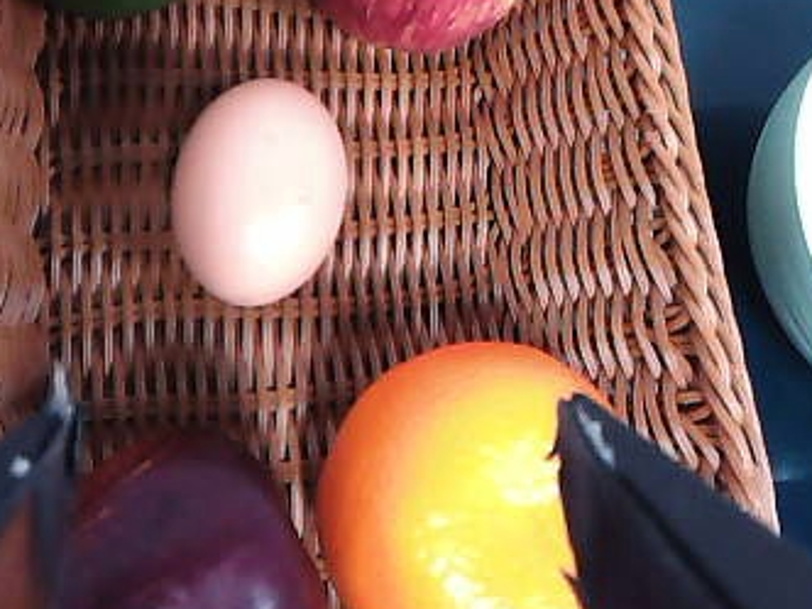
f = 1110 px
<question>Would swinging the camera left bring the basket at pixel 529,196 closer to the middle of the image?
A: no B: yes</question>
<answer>A</answer>
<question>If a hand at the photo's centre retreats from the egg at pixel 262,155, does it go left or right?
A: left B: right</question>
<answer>B</answer>
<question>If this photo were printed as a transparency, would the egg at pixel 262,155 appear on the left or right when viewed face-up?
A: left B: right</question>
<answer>A</answer>
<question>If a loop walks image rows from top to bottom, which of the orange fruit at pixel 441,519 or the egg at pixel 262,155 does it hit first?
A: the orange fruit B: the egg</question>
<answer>B</answer>
